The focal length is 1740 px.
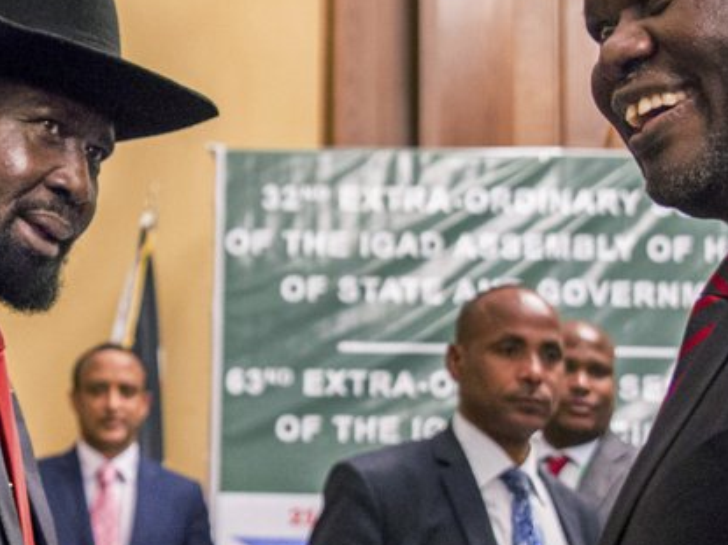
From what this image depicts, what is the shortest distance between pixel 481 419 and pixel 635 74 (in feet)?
9.38

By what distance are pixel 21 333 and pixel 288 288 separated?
4.18 ft

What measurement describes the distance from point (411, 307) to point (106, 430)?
123cm

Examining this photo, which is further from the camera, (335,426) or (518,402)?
(335,426)

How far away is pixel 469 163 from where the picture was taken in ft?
21.0

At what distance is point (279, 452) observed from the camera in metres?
6.16

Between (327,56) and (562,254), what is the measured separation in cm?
138

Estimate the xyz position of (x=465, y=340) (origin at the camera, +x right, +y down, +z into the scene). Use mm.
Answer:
(291, 196, 4987)

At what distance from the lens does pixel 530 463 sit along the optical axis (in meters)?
4.74

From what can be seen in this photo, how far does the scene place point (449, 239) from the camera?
6378 mm

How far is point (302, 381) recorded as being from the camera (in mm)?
6237

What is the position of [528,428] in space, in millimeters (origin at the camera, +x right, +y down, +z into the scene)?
(439, 417, 4650)

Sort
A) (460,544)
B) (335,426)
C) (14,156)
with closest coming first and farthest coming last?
1. (14,156)
2. (460,544)
3. (335,426)

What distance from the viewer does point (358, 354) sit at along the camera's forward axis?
248 inches

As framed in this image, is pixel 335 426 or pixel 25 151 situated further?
pixel 335 426

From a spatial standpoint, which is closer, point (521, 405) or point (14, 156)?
point (14, 156)

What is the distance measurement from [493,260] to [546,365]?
1551 millimetres

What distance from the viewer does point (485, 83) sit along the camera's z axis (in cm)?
699

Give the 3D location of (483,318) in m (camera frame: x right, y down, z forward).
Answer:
(0.34, 0.13, 5.00)

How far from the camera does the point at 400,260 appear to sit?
20.9 ft

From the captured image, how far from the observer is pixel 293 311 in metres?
6.29

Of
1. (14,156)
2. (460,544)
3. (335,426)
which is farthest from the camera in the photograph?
(335,426)

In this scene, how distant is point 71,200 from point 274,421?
3623 millimetres
